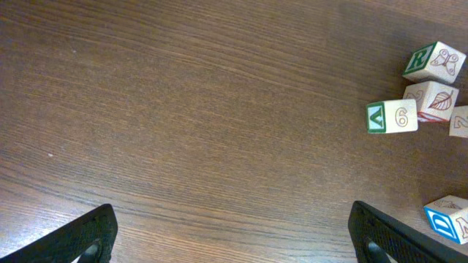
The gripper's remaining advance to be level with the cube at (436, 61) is 15.7 centimetres.
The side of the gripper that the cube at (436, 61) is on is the right.
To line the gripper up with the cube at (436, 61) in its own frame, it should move 18.9 centimetres to the right and 3.5 centimetres up.
